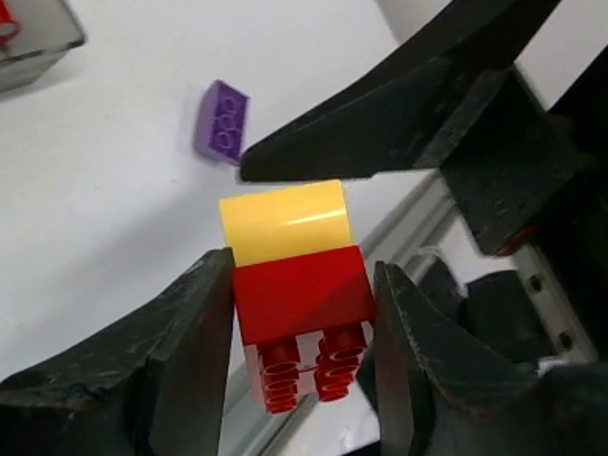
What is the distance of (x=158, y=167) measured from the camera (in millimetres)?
436

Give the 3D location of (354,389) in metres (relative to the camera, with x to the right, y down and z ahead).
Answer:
(0.042, 0.135, 0.517)

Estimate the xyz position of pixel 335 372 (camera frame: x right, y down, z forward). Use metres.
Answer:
(0.008, 0.037, 0.159)

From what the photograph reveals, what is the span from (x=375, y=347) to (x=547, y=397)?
0.10 metres

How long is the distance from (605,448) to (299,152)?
157 millimetres

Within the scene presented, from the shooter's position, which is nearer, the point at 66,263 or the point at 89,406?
the point at 89,406

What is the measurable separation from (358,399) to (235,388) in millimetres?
123

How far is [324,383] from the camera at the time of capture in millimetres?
165

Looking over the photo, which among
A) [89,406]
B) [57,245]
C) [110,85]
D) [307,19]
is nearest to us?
[89,406]

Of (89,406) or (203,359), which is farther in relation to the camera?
(203,359)

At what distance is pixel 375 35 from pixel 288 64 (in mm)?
178

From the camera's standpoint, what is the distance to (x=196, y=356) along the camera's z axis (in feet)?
0.35

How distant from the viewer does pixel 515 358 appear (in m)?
0.48

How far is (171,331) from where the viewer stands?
9.7 cm

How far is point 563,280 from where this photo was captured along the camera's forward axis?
18.8 cm

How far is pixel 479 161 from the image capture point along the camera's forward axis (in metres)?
0.20

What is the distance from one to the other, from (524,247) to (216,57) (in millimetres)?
370

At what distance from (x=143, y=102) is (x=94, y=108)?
0.04 meters

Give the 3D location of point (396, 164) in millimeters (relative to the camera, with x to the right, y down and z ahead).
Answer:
(32, -22, 209)

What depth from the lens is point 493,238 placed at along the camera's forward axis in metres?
0.20

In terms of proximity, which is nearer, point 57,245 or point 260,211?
point 260,211

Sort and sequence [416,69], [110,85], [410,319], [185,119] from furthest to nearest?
[185,119]
[110,85]
[416,69]
[410,319]

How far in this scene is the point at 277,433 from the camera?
0.46 m
